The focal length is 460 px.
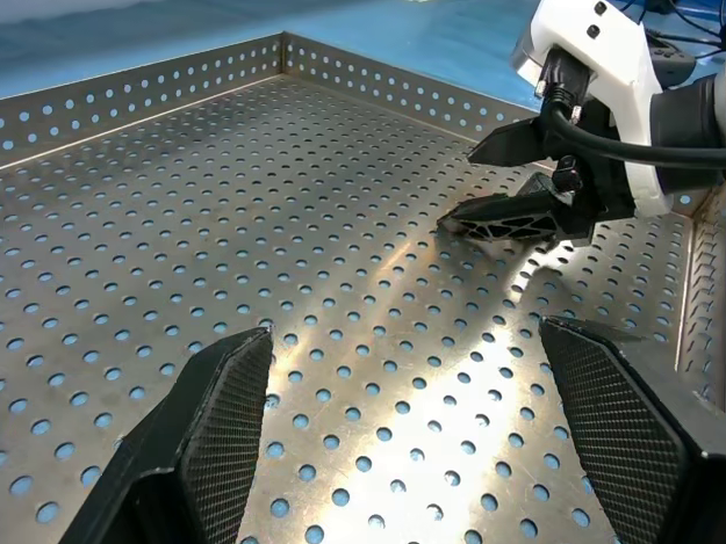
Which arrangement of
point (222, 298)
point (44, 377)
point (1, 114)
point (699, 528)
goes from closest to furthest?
1. point (699, 528)
2. point (44, 377)
3. point (222, 298)
4. point (1, 114)

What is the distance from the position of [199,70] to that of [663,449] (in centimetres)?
41.5

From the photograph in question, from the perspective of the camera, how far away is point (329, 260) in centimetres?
25.5

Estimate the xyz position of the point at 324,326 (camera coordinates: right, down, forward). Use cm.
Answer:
(-1.8, 2.6, 21.8)

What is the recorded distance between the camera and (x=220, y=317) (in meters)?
0.217

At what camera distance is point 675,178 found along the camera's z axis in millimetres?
210

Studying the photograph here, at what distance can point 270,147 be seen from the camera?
0.344m

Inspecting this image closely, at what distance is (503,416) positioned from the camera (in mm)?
193

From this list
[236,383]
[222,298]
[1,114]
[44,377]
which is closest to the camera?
[236,383]

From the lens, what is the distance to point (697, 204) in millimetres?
324

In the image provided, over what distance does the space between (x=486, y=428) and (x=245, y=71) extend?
378 millimetres

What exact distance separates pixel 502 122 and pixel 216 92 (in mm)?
248

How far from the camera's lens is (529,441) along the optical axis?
187 mm

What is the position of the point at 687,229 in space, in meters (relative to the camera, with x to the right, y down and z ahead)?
(0.232, -0.031, 0.321)

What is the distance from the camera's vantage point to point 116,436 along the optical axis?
6.64 inches

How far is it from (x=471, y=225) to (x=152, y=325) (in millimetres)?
187

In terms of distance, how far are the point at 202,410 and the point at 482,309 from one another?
19.2 centimetres

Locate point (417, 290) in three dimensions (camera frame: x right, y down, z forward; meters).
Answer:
(0.029, 0.010, 0.243)

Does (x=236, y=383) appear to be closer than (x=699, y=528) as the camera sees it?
No

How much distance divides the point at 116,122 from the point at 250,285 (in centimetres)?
20.2

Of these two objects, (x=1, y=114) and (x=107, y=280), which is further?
(x=1, y=114)

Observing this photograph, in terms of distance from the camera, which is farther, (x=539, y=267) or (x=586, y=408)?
(x=539, y=267)

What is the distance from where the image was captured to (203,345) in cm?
20.4
